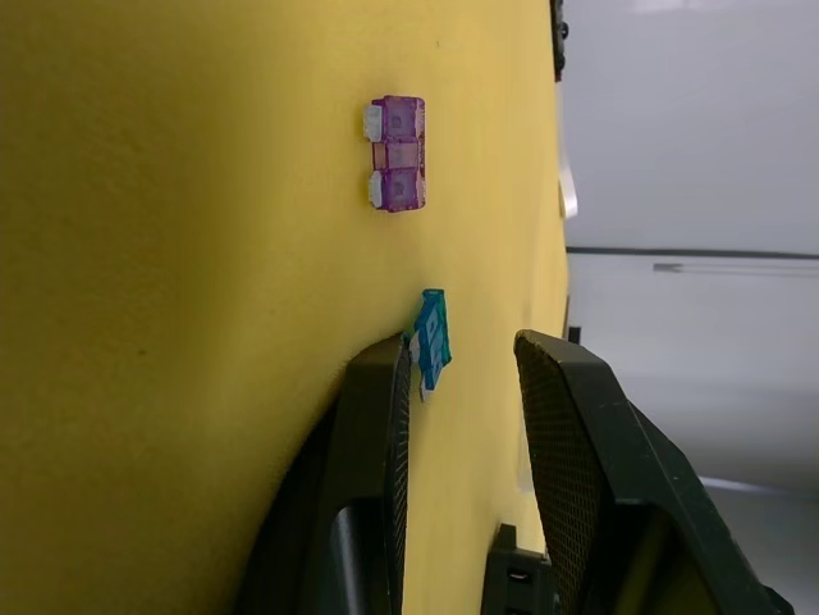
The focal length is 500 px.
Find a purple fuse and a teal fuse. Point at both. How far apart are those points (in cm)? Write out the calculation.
Purple fuse: at (396, 153), depth ~ 8.8 cm
Teal fuse: at (433, 338), depth ~ 11.2 cm
Difference across the image ~ 3.5 cm
Depth difference = 11.2 - 8.8 = 2.4 cm
Distance = sqrt(difference across the image**2 + depth difference**2) = sqrt(3.5**2 + 2.4**2) = 4.2 cm
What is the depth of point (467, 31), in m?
0.142
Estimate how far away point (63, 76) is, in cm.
3.8
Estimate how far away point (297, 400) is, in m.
0.070
